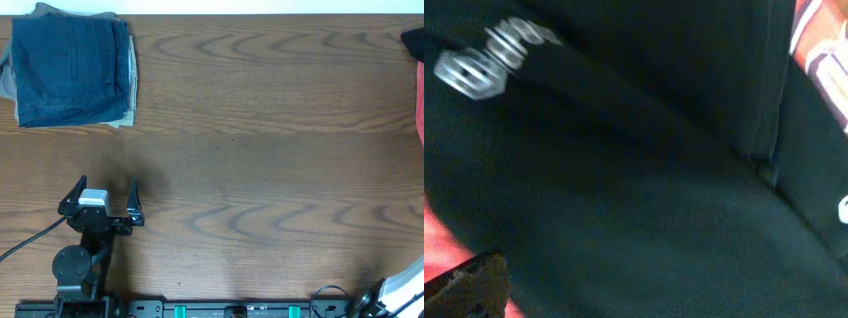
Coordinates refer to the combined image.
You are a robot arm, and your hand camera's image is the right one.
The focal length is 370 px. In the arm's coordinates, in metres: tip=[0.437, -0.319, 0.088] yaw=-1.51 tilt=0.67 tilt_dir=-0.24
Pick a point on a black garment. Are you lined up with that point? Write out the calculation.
Black garment: pixel (633, 190)
Going straight down, the gripper lands at: (647, 252)
Gap right in the image: about -0.007 m
Gap up in the image: about 0.027 m
Image right, in the arm's axes = (cos(yaw), sin(yaw)) = (cos(-1.51), sin(-1.51)) = (0.061, -0.998)
Image up, in the arm's axes = (-sin(yaw), cos(yaw)) = (0.998, 0.061)
Move = gap right * image right + gap up * image up = -0.007 * (0.061, -0.998) + 0.027 * (0.998, 0.061) = (0.027, 0.009) m
Target = tip + move = (0.437, -0.319) + (0.027, 0.009) = (0.464, -0.310) m
Distance to move = sqrt(0.027^2 + 0.009^2) = 0.028 m
Lined up (within 0.02 m)? 0.028 >= 0.02, so no
